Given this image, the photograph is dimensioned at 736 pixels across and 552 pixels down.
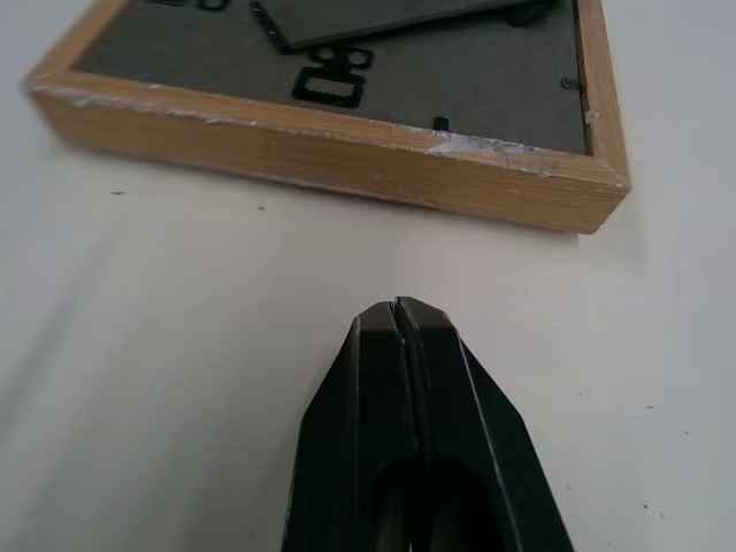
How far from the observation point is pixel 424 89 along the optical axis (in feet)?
0.43

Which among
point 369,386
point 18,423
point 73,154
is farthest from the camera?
point 73,154

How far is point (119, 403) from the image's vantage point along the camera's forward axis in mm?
103

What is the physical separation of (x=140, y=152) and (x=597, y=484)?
14.7 centimetres

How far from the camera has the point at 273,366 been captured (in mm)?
108

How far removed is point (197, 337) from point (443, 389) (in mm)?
70

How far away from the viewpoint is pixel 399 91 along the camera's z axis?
129mm

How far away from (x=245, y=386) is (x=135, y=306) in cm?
3.7

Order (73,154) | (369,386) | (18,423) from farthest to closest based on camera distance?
(73,154)
(18,423)
(369,386)

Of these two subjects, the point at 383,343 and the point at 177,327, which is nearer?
the point at 383,343

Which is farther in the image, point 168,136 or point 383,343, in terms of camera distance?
point 168,136

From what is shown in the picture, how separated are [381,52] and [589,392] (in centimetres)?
11.3

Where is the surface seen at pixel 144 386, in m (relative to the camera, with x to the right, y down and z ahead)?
(-0.051, 0.026, 0.105)

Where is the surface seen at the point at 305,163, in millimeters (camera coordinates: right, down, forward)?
(-16, -31, 125)

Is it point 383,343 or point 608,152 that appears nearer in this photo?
point 383,343

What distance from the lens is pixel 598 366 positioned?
11.6cm

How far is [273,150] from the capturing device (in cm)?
12.3

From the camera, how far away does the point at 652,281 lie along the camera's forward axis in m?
0.13

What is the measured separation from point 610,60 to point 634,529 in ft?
0.45

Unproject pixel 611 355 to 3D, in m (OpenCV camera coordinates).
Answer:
(0.065, 0.021, 0.118)

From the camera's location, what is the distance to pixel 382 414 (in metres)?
0.06

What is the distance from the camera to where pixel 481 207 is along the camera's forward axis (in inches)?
5.05

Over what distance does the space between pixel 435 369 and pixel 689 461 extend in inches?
3.18
